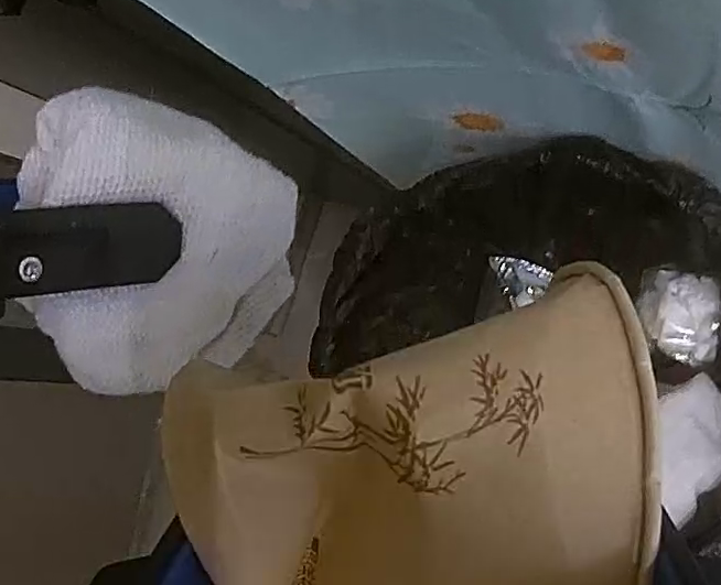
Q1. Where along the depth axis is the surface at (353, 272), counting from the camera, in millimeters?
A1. Roughly 361 millimeters.

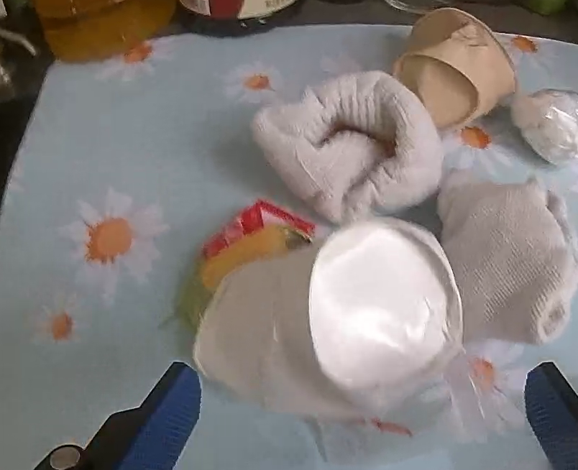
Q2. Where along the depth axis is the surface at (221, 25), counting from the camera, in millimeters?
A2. Roughly 294 millimeters.

